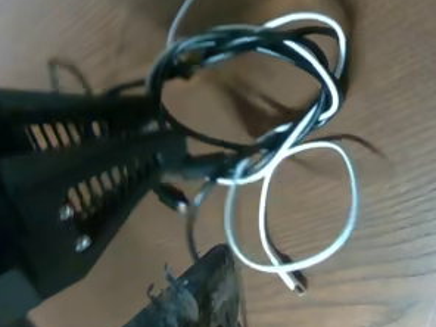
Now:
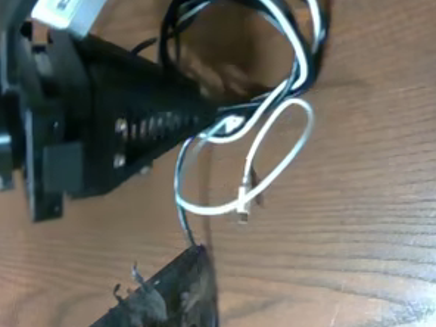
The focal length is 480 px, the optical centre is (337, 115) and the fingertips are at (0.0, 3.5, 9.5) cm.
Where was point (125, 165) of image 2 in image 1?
[92, 243]
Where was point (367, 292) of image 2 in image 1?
[354, 301]
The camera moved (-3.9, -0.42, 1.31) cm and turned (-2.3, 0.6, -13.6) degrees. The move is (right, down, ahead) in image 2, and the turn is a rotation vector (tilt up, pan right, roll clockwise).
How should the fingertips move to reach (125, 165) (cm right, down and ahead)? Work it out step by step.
Match in image 1: (92, 243)
Lens distortion: small
Without the rotation = (92, 243) rotated by (2.3, -0.6, 13.6) degrees = (67, 162)
Shift in x = 67 - 125 = -58 px
Pixels from centre = 67 - 337 = -270 px
Depth = (focal length * move right - pixels from centre * move ahead) / shift = (480 * (-3.9) - (-270) * 1.31) / (-58) = (-1872 - (-353.7)) / (-58) = -1518.3 / (-58) = 26.2 cm
Right of the camera = (x - centre x) * depth / focal length = (125 - 337) * 26.2 / 480 = -11.6 cm
Down from the camera = (y - centre y) * depth / focal length = (165 - 115) * 26.2 / 480 = 2.7 cm
From the fingertips = (right, down, depth) - fingertips = (-11.6, 2.7, 26.2) - (0.0, 3.5, 9.5) = (-11.6, -0.8, 16.7) cm
Between the fingers? no
